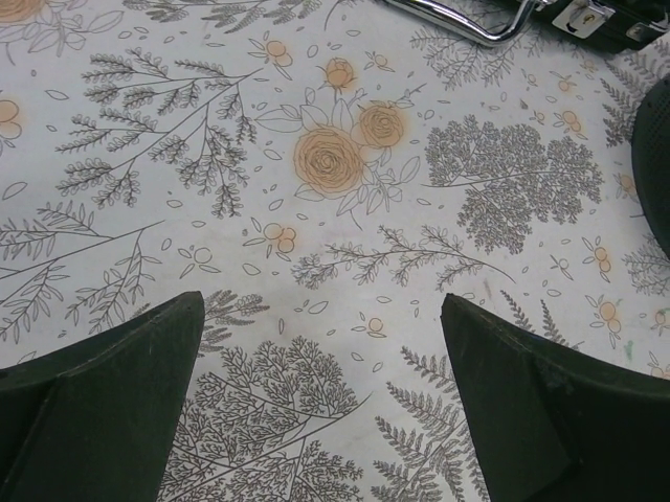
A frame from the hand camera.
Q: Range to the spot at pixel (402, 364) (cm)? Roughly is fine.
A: Approx. 21 centimetres.
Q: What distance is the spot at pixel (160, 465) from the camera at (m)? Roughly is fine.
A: Approx. 0.11 metres.
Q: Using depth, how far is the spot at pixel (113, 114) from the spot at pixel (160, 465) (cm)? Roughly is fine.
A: Approx. 17 centimetres.
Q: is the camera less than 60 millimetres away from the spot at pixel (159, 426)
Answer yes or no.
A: No.
